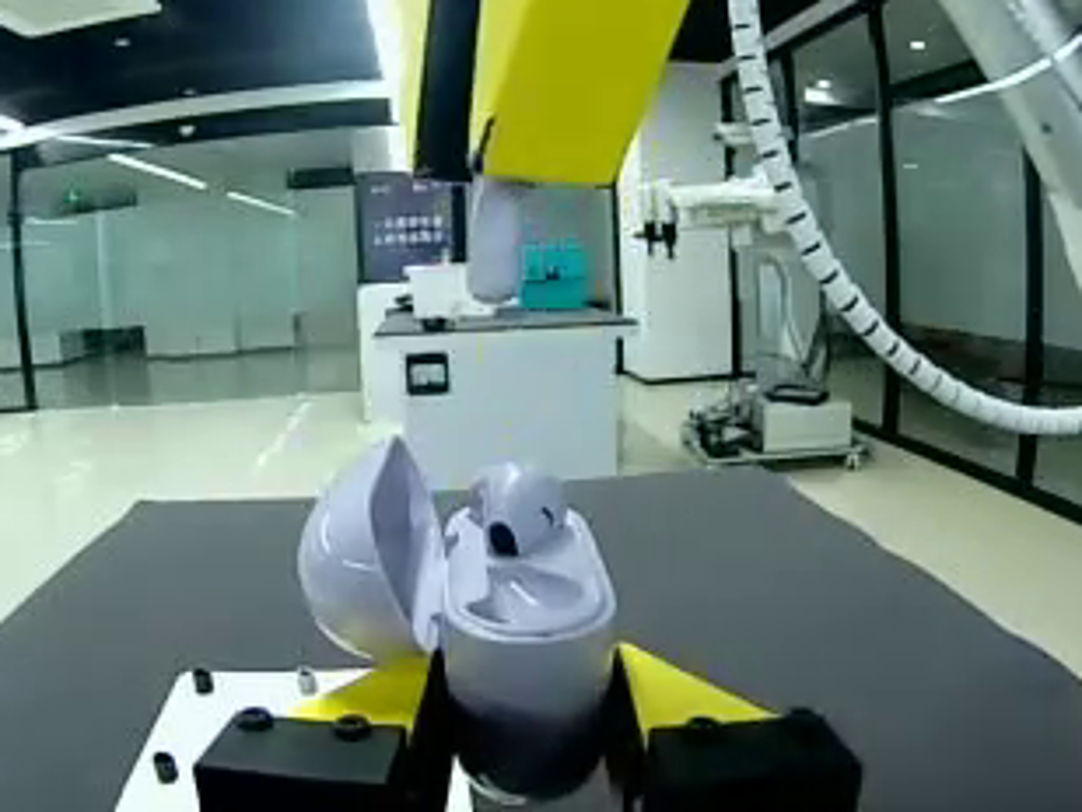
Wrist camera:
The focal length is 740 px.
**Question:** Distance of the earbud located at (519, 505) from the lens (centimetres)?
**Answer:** 10.8 centimetres

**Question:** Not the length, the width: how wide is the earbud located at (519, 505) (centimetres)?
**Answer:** 1.4 centimetres

